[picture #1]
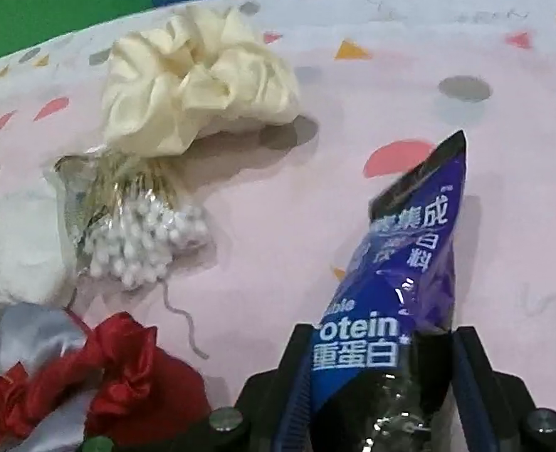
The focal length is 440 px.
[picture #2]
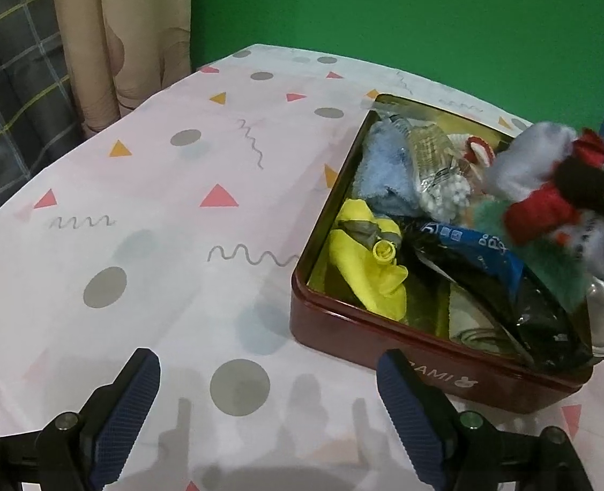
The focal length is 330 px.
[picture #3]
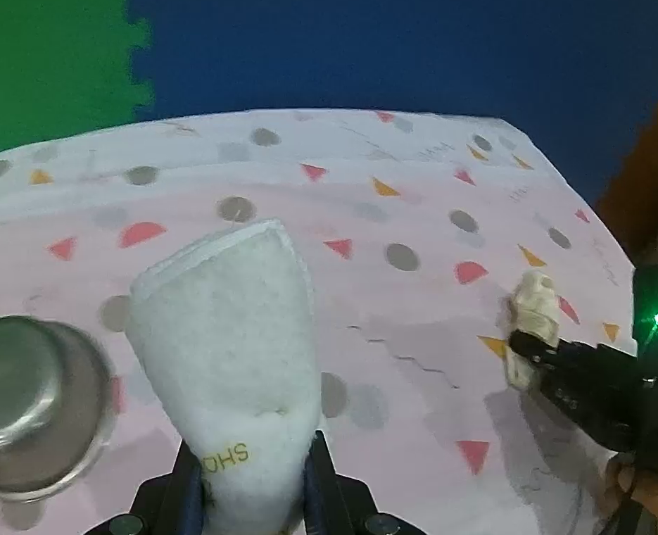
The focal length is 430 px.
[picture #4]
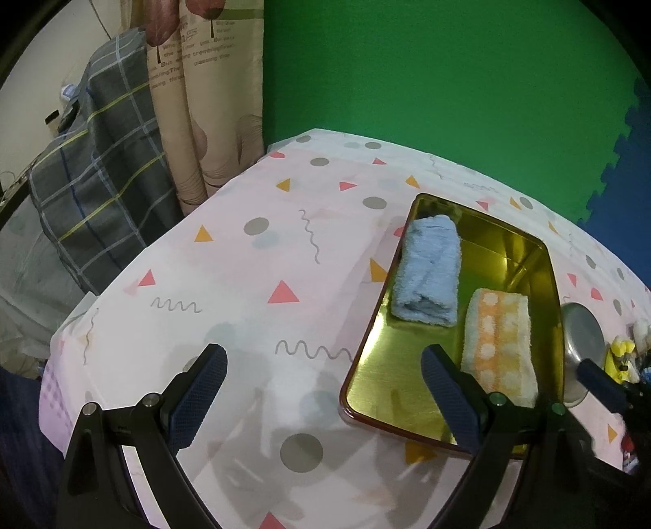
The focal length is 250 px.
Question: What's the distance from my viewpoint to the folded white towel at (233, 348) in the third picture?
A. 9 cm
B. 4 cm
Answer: A

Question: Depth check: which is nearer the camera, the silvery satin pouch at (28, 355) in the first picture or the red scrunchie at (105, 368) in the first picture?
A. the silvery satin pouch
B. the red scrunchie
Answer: B

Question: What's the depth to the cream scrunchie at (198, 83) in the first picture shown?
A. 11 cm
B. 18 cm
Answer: B

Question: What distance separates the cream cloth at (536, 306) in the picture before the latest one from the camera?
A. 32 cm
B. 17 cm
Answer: A

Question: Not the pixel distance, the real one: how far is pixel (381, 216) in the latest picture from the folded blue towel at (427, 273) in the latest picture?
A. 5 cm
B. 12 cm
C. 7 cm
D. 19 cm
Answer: B

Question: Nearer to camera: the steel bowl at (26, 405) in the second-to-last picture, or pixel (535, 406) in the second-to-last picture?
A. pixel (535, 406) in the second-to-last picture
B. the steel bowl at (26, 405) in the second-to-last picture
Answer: B

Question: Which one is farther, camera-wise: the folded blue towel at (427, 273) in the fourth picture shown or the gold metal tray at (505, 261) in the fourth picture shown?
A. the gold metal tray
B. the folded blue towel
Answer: A

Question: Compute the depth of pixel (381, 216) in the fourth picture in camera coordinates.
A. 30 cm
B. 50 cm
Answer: A

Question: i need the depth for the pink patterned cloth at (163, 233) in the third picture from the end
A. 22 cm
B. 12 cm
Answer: A

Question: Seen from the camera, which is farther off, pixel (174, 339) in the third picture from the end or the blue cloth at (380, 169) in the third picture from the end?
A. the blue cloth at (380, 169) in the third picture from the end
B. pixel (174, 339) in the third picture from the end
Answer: A

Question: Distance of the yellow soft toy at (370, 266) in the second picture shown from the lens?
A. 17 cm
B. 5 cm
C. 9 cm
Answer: A

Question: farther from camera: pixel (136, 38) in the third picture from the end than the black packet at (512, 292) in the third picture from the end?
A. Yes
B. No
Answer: A

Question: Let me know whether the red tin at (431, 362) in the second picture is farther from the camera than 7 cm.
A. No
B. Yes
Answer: B

